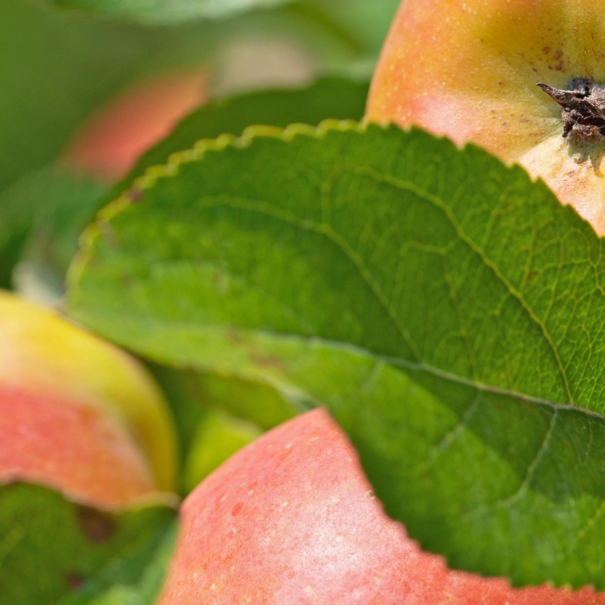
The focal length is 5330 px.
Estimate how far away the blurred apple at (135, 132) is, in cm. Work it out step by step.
Endpoints: (82, 172), (195, 69)
Real span ≈ 2.8 cm
Apparent span = √((195 − 82)² + (172 − 69)²) = 153 px
Distance from the camera = focal length × real span ÷ apparent span = 5330 × 2.8 ÷ 153 = 97.5 cm
